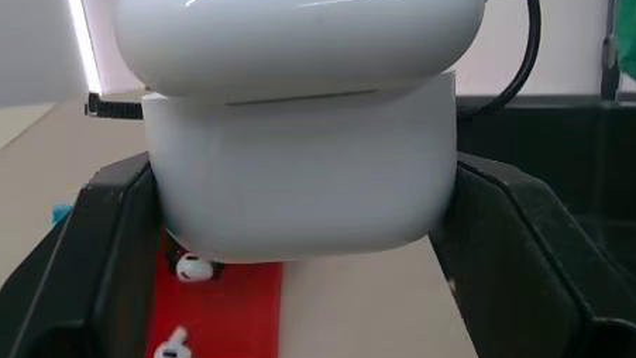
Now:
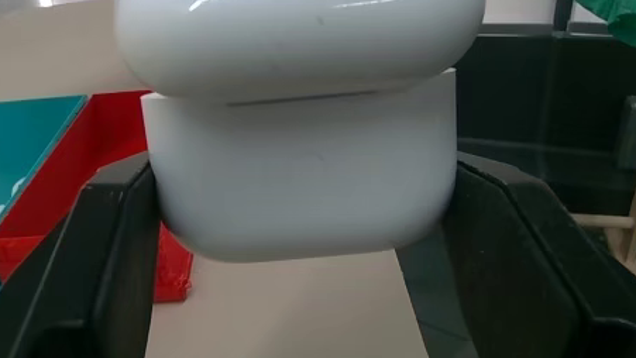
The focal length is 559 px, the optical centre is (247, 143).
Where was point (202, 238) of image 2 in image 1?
on the gripper
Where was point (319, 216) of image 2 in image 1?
moved
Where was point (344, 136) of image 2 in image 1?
moved
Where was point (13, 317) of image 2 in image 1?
on the gripper
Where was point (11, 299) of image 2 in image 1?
on the gripper
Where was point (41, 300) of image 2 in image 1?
on the gripper
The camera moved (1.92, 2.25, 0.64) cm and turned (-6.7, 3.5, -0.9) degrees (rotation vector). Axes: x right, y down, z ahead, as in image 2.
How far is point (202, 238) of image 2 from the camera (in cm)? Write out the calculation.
Match in image 1: it moves with the camera, so can't triangulate
Depth ≈ 8.8 cm
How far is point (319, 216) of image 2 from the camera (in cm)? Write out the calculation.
Match in image 1: it moved, so can't triangulate
Depth ≈ 8.7 cm
